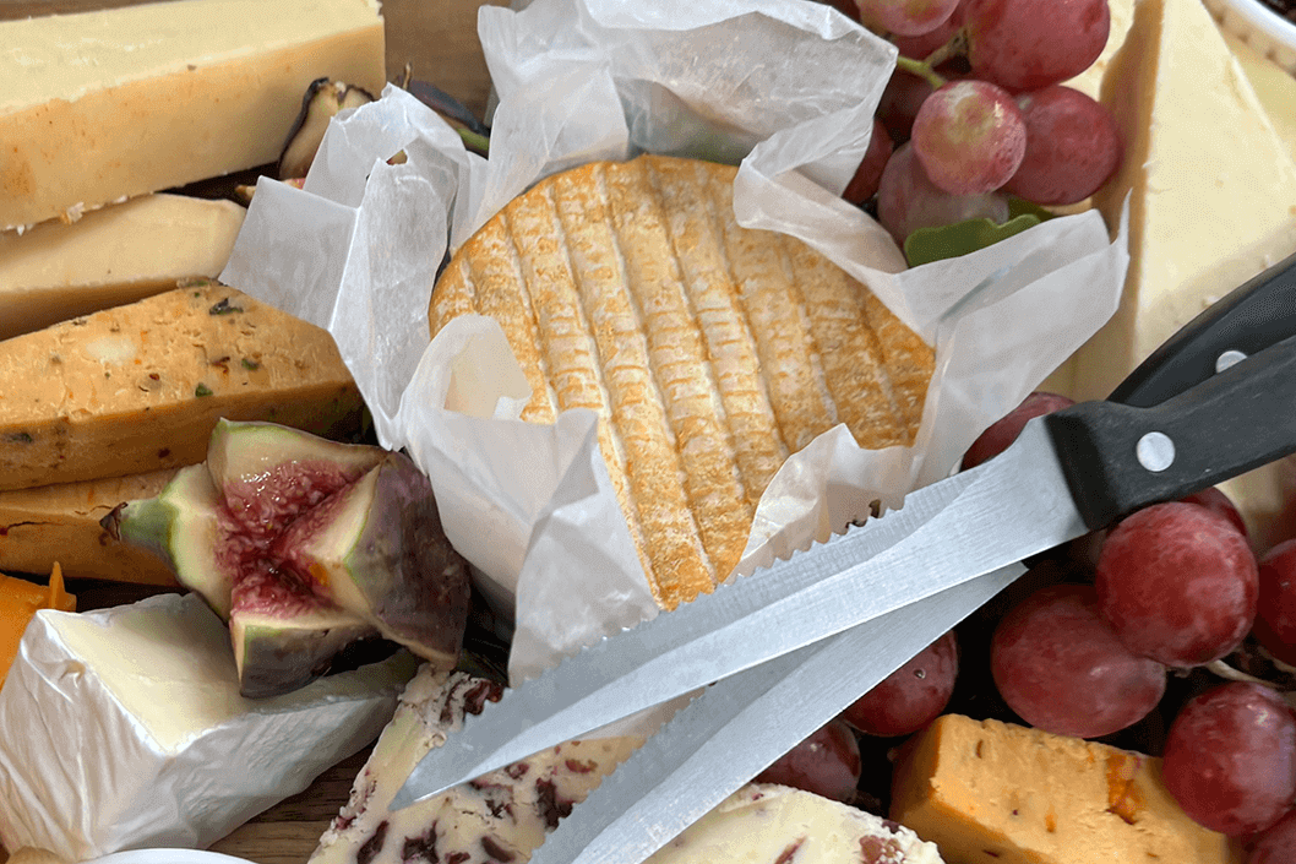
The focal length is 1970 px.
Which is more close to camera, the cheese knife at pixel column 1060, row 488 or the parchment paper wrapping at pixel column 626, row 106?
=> The cheese knife
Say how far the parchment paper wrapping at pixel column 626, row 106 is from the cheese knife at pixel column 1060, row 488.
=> 4.4 inches
